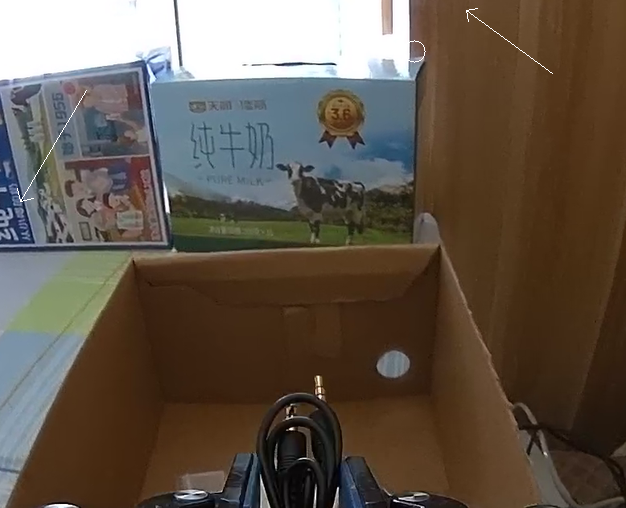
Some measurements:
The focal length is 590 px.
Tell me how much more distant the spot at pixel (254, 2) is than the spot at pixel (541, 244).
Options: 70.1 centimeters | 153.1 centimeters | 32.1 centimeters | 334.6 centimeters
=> 153.1 centimeters
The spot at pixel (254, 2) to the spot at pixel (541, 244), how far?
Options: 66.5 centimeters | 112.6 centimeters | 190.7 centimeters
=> 190.7 centimeters
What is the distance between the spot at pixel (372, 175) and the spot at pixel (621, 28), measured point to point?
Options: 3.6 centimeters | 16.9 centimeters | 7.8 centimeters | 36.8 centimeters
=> 36.8 centimeters
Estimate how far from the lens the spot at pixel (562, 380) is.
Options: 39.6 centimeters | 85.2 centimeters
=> 85.2 centimeters
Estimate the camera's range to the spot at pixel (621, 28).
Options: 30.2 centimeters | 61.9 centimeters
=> 61.9 centimeters
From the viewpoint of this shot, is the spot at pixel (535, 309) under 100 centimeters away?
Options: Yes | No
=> Yes
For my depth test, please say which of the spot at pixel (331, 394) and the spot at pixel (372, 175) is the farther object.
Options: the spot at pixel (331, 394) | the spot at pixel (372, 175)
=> the spot at pixel (372, 175)
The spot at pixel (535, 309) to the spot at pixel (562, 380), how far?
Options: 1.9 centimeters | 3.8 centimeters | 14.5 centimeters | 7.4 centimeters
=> 14.5 centimeters
